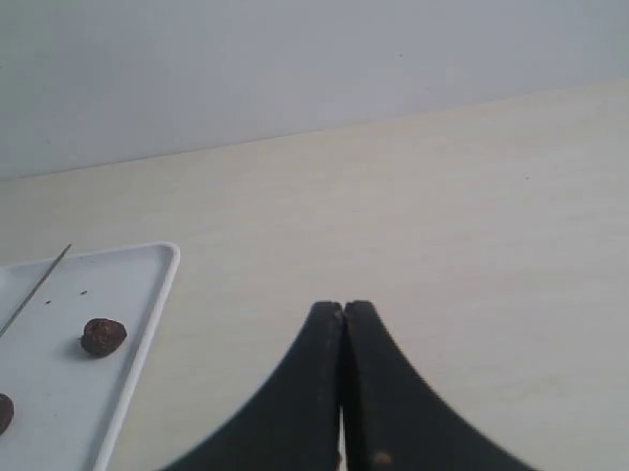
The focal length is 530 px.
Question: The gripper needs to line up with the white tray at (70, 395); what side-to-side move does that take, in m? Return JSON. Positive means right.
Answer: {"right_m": -0.181}

